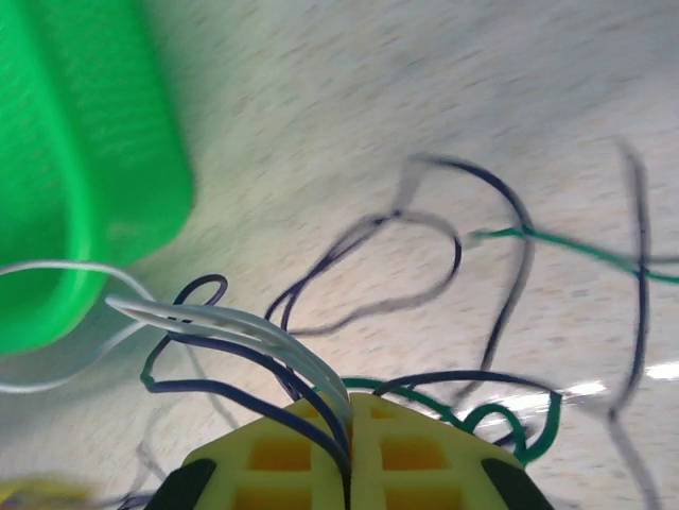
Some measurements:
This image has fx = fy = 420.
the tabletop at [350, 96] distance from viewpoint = 0.20 metres
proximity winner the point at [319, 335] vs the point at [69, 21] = The point at [69, 21]
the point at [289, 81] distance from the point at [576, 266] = 0.16 metres
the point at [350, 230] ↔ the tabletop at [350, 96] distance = 0.06 metres
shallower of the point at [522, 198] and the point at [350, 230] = The point at [522, 198]
